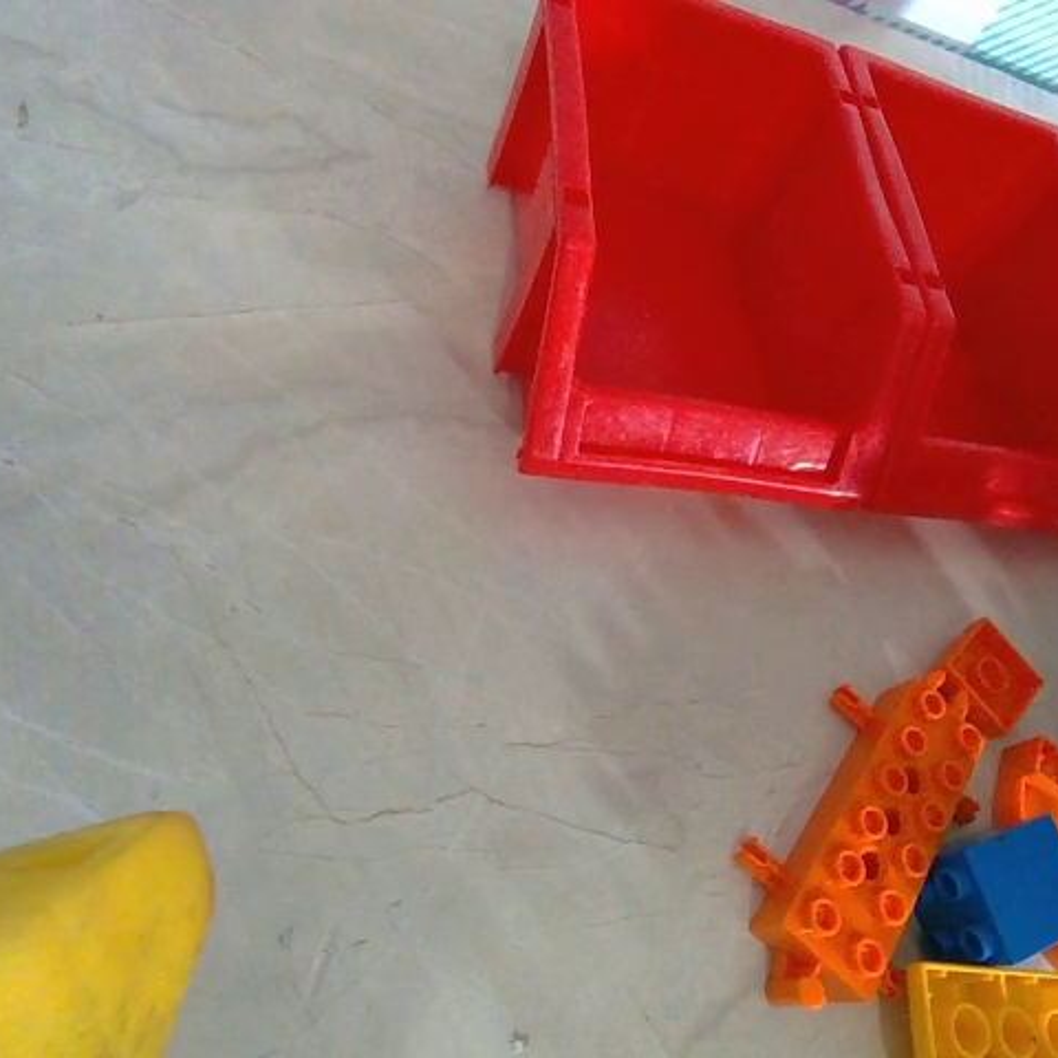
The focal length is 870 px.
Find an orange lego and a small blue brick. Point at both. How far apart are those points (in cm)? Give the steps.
Orange lego: pixel (834, 913), depth ≈ 22.8 cm
Small blue brick: pixel (995, 898), depth ≈ 23.9 cm
Offset across the image ≈ 4.8 cm
Depth offset = 23.9 − 22.8 = 1.1 cm
Distance = √(offset across the image² + depth offset²) = √(4.8² + 1.1²) = 4.9 cm
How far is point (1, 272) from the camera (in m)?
0.243
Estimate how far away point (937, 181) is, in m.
0.382
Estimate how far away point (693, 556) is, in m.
0.292
